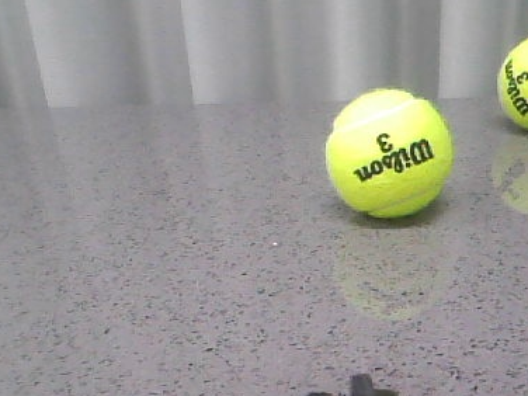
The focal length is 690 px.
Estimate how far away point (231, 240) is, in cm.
36.1
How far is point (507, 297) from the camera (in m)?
0.295
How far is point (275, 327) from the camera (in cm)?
28.2
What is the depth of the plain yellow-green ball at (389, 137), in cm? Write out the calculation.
Actual span: about 6.6 cm
Opposite edges: (389, 89), (389, 216)
Span in the image = 216 - 89 = 127 px
Depth = focal length * actual span / span in the image = 690 * 6.6 / 127 = 35.9 cm
